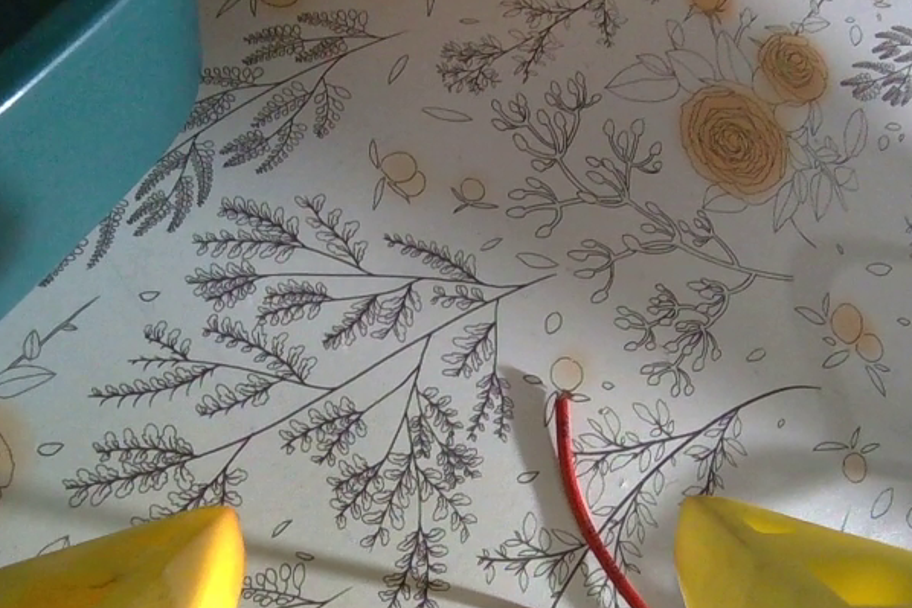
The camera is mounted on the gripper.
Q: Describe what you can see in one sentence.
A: Two yellow gripper fingers are held apart over a white surface printed with dark leafy sprigs and orange flowers, with a thin red cord-like object between them and part of a teal container at the upper left.
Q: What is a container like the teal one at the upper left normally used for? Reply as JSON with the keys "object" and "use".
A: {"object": "teal container", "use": "holding or storing things"}
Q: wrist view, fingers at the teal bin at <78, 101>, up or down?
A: up
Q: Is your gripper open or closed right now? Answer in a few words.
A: It is open.
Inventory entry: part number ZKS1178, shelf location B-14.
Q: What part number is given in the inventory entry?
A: The part number is ZKS1178.
